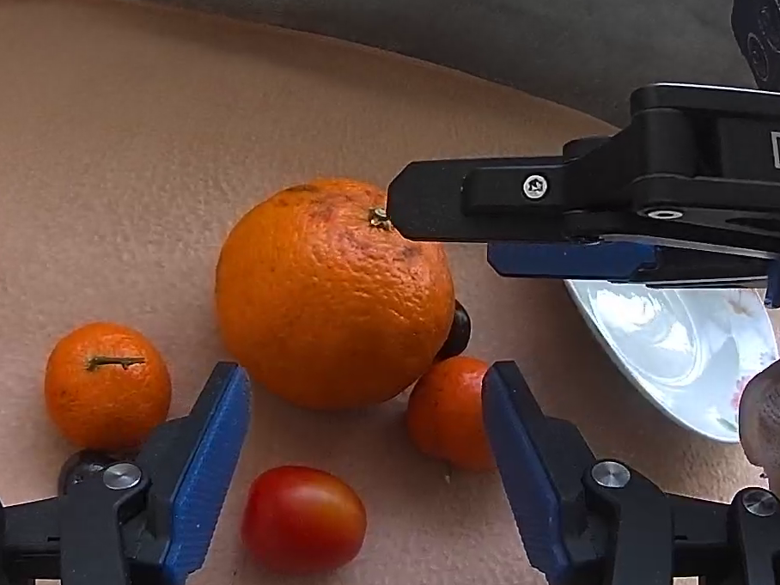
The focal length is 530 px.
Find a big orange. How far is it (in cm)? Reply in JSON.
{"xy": [336, 311], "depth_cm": 13.1}
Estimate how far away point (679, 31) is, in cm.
28.3
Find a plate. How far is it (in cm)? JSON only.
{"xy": [689, 350], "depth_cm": 24.4}
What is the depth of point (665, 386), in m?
0.217
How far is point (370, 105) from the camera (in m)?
0.275
